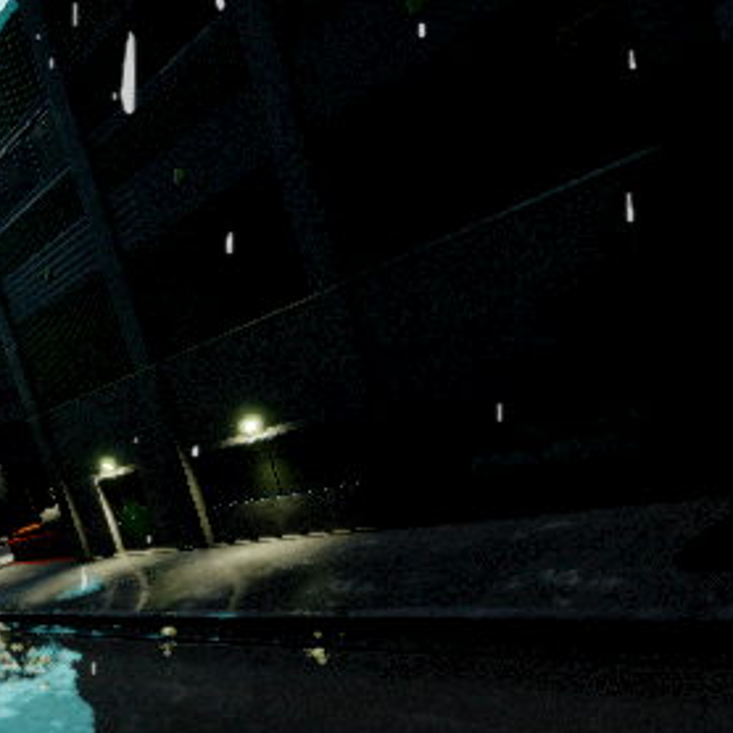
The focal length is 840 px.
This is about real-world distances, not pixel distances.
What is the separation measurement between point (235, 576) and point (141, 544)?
965 cm

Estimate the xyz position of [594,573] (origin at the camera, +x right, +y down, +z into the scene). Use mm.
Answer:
(2974, 2730, 10475)

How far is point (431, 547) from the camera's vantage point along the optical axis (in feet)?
47.6

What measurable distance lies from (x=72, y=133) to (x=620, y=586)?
63.8 ft

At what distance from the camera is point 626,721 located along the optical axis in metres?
6.03

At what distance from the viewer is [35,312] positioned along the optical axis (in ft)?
92.1

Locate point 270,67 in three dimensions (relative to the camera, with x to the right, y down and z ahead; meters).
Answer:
(-1.78, -5.58, 17.83)

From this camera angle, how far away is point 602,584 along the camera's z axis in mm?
10102

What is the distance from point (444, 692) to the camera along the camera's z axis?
7722mm

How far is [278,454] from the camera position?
67.4ft

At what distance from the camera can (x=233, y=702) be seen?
925 centimetres

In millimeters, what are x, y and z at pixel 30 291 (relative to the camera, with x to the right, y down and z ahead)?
(-10392, -2017, 28030)

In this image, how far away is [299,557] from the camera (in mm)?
17613

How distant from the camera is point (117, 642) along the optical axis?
47.5 feet
